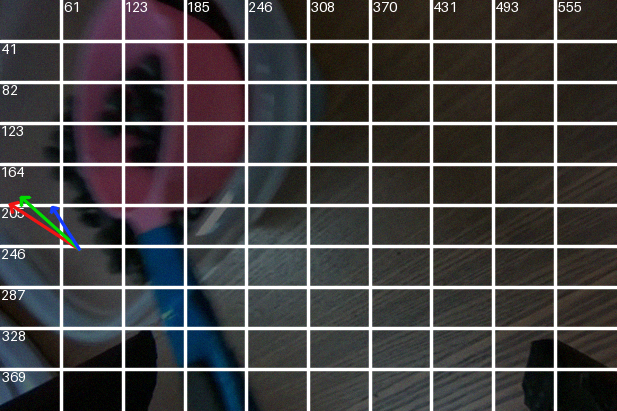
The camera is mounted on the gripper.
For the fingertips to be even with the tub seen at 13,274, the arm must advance 0.06 meters.
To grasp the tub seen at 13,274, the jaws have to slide left.
